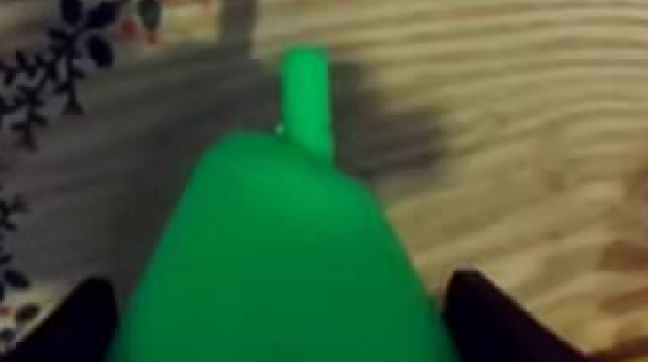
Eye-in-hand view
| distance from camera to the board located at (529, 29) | 17.1cm. |
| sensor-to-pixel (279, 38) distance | 15.6cm. |
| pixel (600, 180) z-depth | 19.9cm. |
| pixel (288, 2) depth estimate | 15.2cm. |
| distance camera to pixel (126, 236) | 16.9cm. |
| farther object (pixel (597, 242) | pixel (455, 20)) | Pixel (597, 242). |
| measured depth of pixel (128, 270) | 17.4cm. |
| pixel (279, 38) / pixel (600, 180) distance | 10.9cm. |
